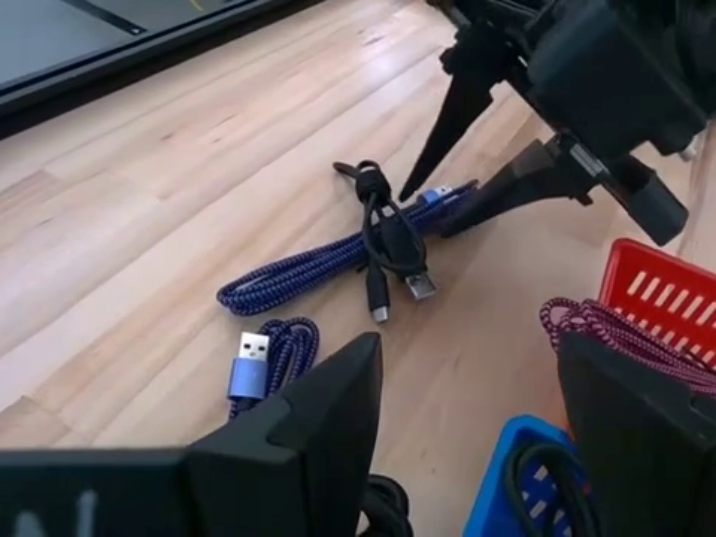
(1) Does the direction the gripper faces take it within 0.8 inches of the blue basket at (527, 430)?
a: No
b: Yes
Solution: a
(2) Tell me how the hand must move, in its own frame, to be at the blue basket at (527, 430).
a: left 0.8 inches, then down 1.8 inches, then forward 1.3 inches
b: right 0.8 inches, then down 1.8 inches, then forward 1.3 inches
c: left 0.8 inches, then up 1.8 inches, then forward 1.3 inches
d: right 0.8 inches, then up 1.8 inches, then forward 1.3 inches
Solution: b
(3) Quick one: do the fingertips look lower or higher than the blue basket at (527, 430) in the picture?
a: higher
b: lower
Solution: a
